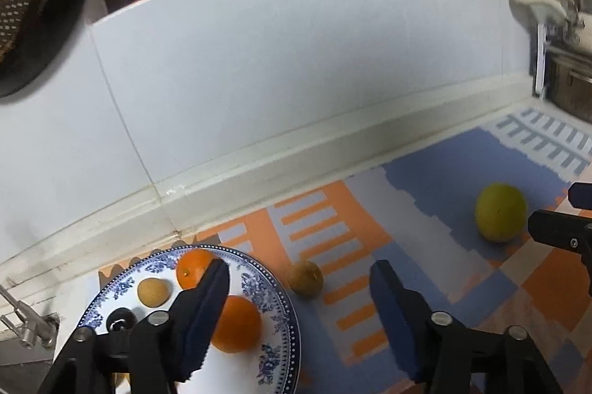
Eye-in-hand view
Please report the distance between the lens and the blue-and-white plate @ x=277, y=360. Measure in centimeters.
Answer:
15.2 cm.
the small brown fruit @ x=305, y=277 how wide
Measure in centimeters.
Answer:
2.8 cm.
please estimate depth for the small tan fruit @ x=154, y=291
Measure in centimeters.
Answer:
20.6 cm.
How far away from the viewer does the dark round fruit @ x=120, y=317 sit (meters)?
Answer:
0.179 m.
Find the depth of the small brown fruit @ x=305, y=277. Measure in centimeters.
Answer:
19.4 cm.
